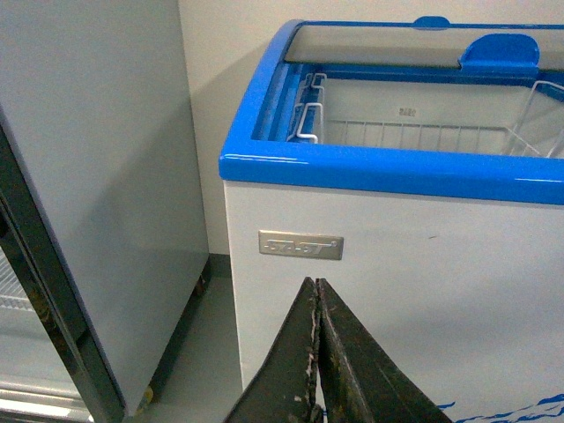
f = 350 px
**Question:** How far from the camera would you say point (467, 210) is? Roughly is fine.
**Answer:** around 10 in

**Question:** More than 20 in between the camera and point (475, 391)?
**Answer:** no

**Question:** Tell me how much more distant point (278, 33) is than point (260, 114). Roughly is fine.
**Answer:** around 7 in

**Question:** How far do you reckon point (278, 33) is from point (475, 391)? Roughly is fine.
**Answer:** around 20 in

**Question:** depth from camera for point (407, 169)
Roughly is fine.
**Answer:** around 10 in

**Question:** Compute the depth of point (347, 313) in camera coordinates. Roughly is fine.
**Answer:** around 3 in

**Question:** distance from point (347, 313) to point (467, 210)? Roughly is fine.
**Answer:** around 9 in

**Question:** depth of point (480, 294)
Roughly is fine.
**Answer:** around 12 in

